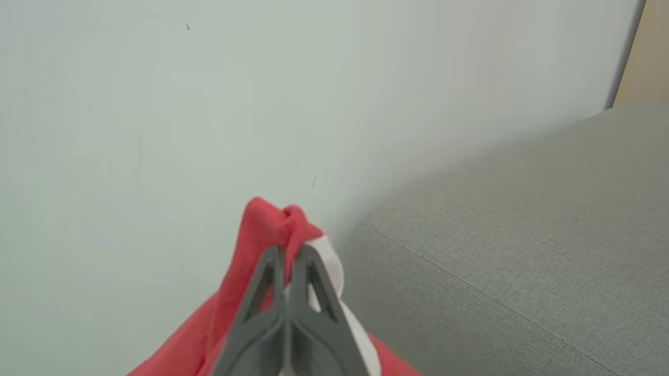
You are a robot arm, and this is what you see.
Point (361, 269) — depth? Use centimeters. Digits only.
Answer: 61.2
From where this photo was taken, how far away is point (327, 79)? Use centimeters. Digits only.
Answer: 63.1
Which has the larger depth value, point (81, 74) or point (269, 43)?
Answer: point (269, 43)
